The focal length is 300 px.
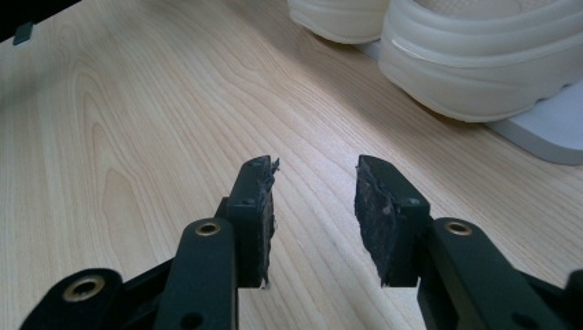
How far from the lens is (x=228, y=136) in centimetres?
20.5

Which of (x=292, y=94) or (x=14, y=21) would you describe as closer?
(x=292, y=94)

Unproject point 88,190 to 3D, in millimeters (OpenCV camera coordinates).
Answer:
(-142, 18, 209)

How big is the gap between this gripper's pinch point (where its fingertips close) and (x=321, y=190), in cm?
5.7

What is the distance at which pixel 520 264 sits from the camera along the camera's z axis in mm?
128

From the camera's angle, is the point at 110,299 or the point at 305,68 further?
the point at 305,68

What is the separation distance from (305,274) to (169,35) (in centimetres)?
27.0

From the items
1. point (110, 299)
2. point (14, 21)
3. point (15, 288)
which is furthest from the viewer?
point (14, 21)

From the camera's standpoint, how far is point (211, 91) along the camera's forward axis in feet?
0.77

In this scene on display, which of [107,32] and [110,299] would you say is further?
[107,32]

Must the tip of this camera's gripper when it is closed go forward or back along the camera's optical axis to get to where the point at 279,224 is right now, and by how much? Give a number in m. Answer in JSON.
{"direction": "forward", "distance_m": 0.050}

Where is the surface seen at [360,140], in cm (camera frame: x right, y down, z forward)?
(4.2, -1.4, 18.0)

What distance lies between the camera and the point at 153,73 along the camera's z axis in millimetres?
267

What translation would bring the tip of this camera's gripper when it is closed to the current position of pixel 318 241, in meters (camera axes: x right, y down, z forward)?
(0.005, 0.033, 0.040)

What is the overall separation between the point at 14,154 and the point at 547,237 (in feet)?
1.21

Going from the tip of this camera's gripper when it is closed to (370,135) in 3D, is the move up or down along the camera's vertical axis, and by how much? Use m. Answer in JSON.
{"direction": "up", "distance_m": 0.024}

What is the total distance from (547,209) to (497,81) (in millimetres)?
64

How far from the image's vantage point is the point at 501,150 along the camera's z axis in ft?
0.52

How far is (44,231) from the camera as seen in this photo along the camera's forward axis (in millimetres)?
198

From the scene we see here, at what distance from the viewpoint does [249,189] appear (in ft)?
0.27

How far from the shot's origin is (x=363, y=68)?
0.21 metres

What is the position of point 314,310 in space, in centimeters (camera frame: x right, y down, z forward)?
(1.1, 6.6, 13.6)

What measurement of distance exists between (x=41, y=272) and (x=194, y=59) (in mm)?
191

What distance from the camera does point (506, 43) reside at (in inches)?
4.67

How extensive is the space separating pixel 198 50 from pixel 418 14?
20.2 cm

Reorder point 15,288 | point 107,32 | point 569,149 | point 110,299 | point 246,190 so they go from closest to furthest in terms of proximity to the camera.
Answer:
point 110,299 → point 246,190 → point 569,149 → point 15,288 → point 107,32

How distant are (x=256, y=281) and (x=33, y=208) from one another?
22.0cm
